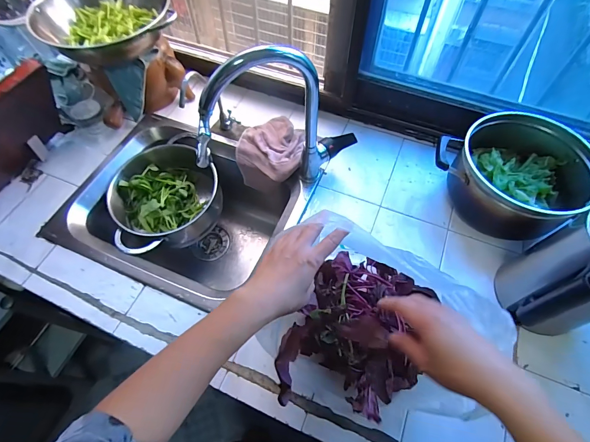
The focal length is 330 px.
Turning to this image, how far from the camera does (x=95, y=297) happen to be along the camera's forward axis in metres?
0.633

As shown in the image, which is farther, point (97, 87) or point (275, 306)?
point (97, 87)

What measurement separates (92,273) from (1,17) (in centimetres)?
60.1

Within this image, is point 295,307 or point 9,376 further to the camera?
point 9,376

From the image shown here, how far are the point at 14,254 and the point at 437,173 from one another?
0.929m

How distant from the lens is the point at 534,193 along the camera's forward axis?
655 mm

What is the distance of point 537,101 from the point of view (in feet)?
2.363

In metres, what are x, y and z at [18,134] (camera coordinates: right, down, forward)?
(-0.558, -0.175, 0.667)

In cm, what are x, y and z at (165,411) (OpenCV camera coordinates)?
(-12.2, 18.1, 31.4)

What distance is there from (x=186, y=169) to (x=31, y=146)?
320 millimetres

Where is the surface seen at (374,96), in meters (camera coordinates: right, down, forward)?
(0.188, -0.295, 0.784)

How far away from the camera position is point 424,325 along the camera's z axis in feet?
1.086

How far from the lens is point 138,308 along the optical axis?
0.628 meters

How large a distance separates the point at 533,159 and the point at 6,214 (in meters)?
1.138

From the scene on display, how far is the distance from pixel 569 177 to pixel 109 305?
3.074 ft

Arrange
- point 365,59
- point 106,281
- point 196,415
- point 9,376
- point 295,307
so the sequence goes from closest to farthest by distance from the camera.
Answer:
point 295,307, point 106,281, point 365,59, point 9,376, point 196,415

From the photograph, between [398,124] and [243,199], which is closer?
[398,124]

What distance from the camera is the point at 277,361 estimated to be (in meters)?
0.451

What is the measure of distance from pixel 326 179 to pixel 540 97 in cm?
49.0

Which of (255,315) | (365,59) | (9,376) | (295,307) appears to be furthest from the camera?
(9,376)

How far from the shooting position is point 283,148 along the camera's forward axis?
802 millimetres

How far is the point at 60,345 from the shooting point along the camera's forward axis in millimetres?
1018

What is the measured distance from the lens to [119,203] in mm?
784
